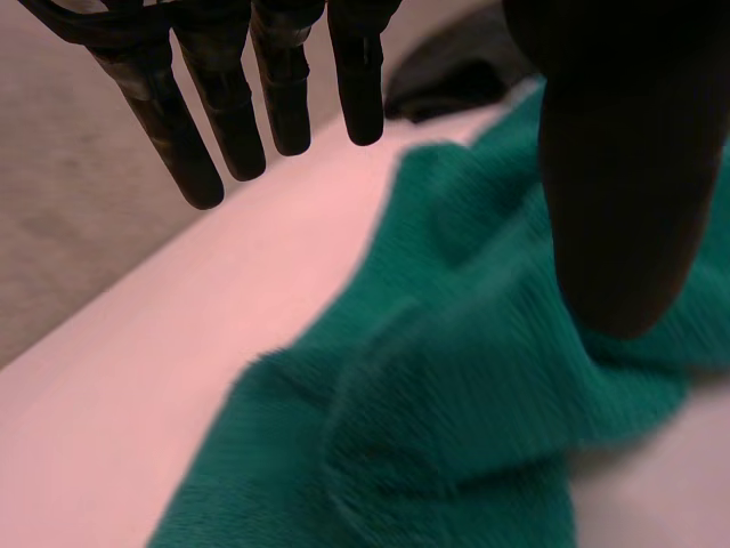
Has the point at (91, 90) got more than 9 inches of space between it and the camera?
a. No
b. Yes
b.
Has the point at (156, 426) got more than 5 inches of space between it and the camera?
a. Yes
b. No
a.
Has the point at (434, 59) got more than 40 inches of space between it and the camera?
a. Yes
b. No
b.
